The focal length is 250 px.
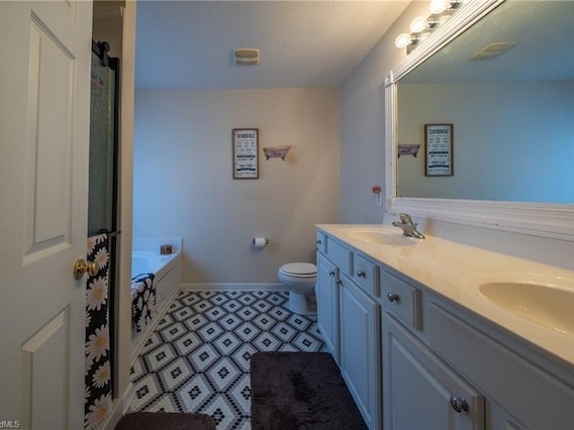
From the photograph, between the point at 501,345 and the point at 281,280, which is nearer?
the point at 501,345

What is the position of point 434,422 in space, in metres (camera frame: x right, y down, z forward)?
(0.40, 0.57, 0.65)

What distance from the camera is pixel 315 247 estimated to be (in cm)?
277

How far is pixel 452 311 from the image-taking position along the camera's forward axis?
572mm

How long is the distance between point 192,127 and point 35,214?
7.84 feet

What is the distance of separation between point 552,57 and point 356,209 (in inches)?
63.5

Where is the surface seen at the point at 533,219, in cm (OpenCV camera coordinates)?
(88, 2, 84)

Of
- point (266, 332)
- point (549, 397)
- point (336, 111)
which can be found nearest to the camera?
point (549, 397)

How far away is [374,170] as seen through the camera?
77.3 inches

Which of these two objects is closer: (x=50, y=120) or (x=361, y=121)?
(x=50, y=120)

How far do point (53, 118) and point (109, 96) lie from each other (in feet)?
1.95

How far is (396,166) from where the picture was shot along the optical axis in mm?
1657

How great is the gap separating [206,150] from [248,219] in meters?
0.88

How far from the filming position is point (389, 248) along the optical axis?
3.56 feet

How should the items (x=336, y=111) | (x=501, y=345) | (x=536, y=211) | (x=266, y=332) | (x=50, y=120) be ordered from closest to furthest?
(x=501, y=345) → (x=50, y=120) → (x=536, y=211) → (x=266, y=332) → (x=336, y=111)

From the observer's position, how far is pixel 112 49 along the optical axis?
1217 millimetres

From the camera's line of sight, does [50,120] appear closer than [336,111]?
Yes

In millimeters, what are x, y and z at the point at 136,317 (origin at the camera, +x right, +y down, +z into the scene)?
(-961, 662, 1652)

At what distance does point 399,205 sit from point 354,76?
144cm

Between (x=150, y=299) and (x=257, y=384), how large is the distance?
1000mm

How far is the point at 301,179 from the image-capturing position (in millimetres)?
2776

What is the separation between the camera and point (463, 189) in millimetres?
1180

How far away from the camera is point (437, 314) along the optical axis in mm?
627
